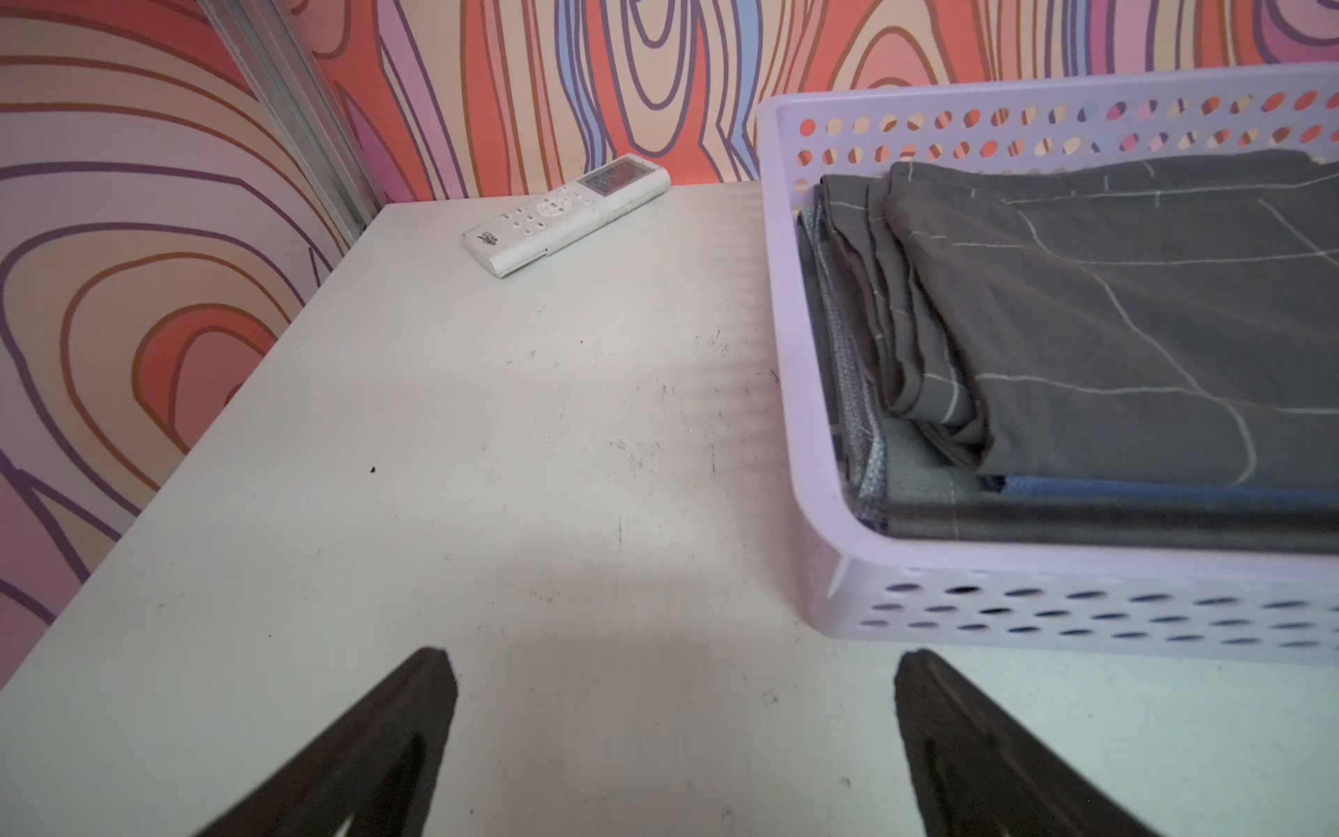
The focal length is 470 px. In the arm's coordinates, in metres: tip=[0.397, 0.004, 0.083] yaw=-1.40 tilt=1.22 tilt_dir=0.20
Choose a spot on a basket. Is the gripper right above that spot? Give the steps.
Basket: at (1178, 602)
Where the gripper would land: (687, 749)
Error right in the image ≈ 0.126 m
Error up in the image ≈ 0.019 m
Image right, in the arm's axes = (cos(yaw), sin(yaw)) = (cos(-1.40), sin(-1.40)) = (0.170, -0.985)
Image up, in the arm's axes = (-sin(yaw), cos(yaw)) = (0.985, 0.170)
Move = error right × image right + error up × image up = 0.126 × (0.170, -0.985) + 0.019 × (0.985, 0.170) = (0.040, -0.121) m
New position = tip + move = (0.397, 0.004) + (0.040, -0.121) = (0.437, -0.117) m
Distance to move = √(0.040² + (-0.121)²) = 0.127 m
Lined up (within 0.02 m)? 0.127 ≥ 0.02, so no
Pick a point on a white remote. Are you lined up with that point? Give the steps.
White remote: at (532, 231)
Where the gripper would land: (687, 749)
Error right in the image ≈ -0.098 m
Error up in the image ≈ 0.277 m
Image right, in the arm's axes = (cos(yaw), sin(yaw)) = (cos(-1.40), sin(-1.40)) = (0.170, -0.985)
Image up, in the arm's axes = (-sin(yaw), cos(yaw)) = (0.985, 0.170)
Move = error right × image right + error up × image up = -0.098 × (0.170, -0.985) + 0.277 × (0.985, 0.170) = (0.256, 0.144) m
New position = tip + move = (0.397, 0.004) + (0.256, 0.144) = (0.653, 0.148) m
Distance to move = √(0.256² + 0.144²) = 0.294 m
Lined up (within 0.02 m)? 0.294 ≥ 0.02, so no
